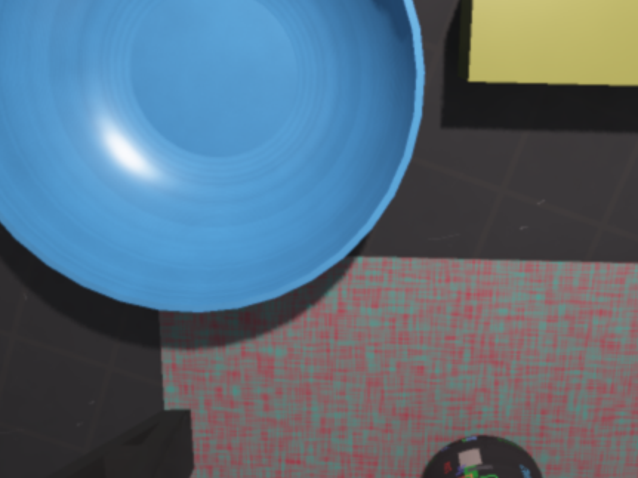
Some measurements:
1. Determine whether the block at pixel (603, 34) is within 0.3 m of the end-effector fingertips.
Yes
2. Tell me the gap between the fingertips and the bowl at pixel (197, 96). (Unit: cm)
Roughly 23.9 cm
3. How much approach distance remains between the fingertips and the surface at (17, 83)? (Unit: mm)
Roughly 192 mm
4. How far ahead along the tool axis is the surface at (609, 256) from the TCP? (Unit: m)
Roughly 0.217 m
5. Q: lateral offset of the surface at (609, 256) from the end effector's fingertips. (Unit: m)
0.114 m right
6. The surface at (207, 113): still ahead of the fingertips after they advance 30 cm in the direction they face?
No
